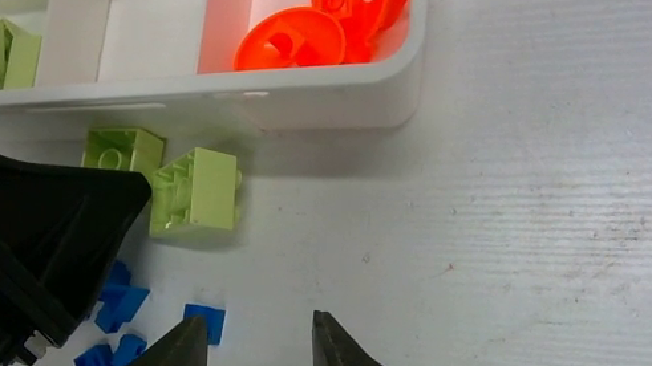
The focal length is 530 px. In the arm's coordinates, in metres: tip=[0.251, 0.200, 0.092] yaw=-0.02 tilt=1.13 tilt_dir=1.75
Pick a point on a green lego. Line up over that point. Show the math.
Green lego: at (197, 187)
Spot straight below the gripper: (334, 337)
Error right in the picture ≈ -0.044 m
Error up in the picture ≈ 0.059 m
Picture right, in the arm's axes = (cos(yaw), sin(yaw)) = (cos(-0.02), sin(-0.02)) = (1.000, -0.020)
Picture up, in the arm's axes = (-sin(yaw), cos(yaw)) = (0.020, 1.000)
Move = error right · picture right + error up · picture up = -0.044 · (1.000, -0.020) + 0.059 · (0.020, 1.000) = (-0.043, 0.060) m
New position = tip + move = (0.251, 0.200) + (-0.043, 0.060) = (0.208, 0.260) m
Distance to move = √((-0.043)² + 0.060²) = 0.074 m
Lined up already (within 0.02 m)? 0.074 ≥ 0.02, so no
